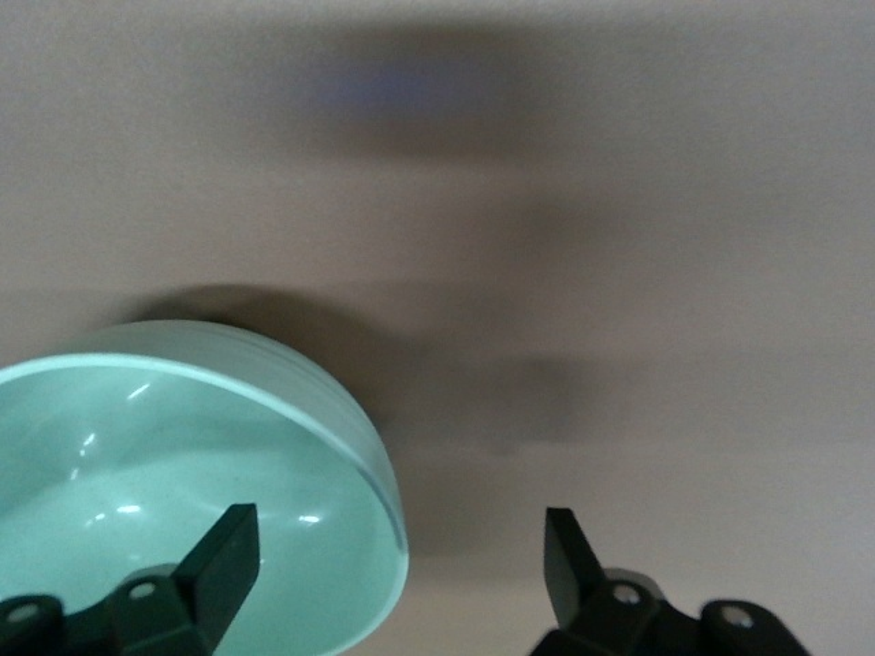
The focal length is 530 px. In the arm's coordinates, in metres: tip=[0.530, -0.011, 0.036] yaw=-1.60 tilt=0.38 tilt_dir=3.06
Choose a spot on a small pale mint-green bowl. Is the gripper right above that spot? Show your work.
Small pale mint-green bowl: pixel (146, 427)
Where the gripper would land: (406, 522)
Offset right in the picture ≈ -0.092 m
Offset up in the picture ≈ 0.013 m
Picture right, in the arm's axes = (cos(yaw), sin(yaw)) = (cos(-1.60), sin(-1.60)) = (-0.029, -1.000)
Picture up, in the arm's axes = (-sin(yaw), cos(yaw)) = (1.000, -0.029)
Move = offset right × picture right + offset up × picture up = -0.092 × (-0.029, -1.000) + 0.013 × (1.000, -0.029) = (0.016, 0.092) m
Goal = tip + move = (0.530, -0.011) + (0.016, 0.092) = (0.546, 0.081) m
Length of the move = √(0.016² + 0.092²) = 0.093 m
Lined up (within 0.02 m)? 0.093 ≥ 0.02, so no
